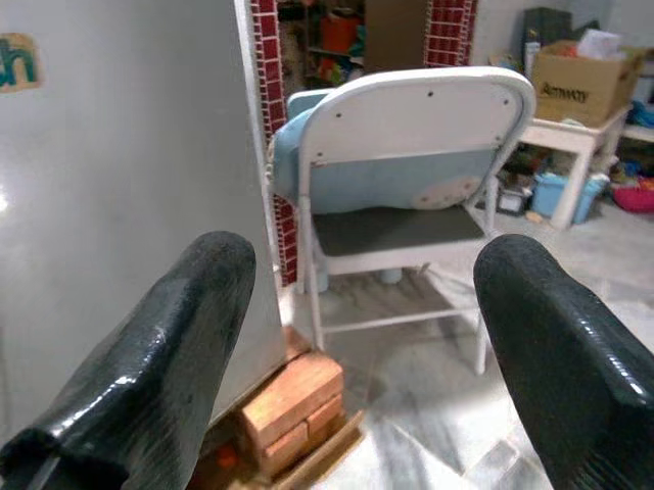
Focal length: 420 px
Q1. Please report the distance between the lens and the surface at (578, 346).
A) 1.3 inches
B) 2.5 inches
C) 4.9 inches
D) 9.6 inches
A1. B)

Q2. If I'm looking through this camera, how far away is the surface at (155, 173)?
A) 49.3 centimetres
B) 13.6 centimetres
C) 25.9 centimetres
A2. A)

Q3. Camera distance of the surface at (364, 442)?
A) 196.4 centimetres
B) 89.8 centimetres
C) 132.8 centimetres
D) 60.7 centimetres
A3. B)

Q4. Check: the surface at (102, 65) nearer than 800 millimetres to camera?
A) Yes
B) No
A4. A)

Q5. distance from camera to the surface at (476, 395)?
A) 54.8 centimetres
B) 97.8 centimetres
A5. B)

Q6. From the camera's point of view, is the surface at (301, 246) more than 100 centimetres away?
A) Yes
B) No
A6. B)

